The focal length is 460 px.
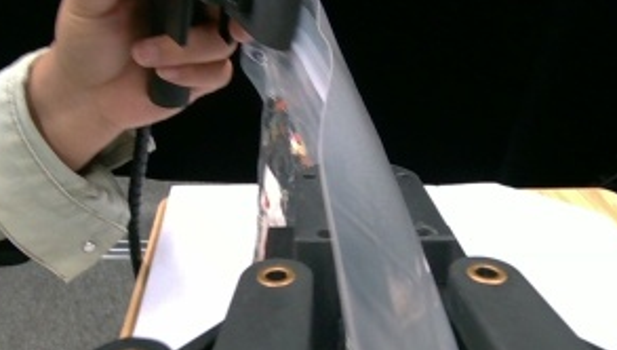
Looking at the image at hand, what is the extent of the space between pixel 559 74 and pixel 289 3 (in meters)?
1.295

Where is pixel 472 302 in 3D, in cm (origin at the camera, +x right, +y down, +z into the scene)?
(2.3, 1.8, 6.4)

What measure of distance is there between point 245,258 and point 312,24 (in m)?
0.307

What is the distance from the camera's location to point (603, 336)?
1.230 ft

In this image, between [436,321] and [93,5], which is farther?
[93,5]

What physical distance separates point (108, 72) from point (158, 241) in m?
0.216

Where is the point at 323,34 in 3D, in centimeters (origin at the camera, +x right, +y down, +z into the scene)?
(0.5, -4.6, 15.0)

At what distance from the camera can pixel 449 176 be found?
1.378 m

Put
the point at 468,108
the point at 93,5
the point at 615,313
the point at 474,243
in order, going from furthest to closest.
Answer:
the point at 468,108
the point at 474,243
the point at 615,313
the point at 93,5

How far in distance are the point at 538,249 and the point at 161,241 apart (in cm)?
37.6

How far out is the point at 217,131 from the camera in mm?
1257

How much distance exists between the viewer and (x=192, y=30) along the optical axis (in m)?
0.235

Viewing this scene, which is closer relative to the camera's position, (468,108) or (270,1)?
(270,1)

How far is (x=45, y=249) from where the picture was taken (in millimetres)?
331

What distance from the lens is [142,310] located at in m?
0.371

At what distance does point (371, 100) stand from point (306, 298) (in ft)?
3.931

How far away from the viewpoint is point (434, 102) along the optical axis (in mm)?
1248

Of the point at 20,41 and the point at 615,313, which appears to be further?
the point at 20,41

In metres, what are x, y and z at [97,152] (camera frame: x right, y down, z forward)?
(-0.154, -0.016, 0.336)

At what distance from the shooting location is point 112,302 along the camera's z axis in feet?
4.198

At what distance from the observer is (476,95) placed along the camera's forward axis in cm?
124.8

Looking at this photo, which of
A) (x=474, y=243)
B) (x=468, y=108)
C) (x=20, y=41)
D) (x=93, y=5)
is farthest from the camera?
(x=468, y=108)

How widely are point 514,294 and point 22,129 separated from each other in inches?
12.46
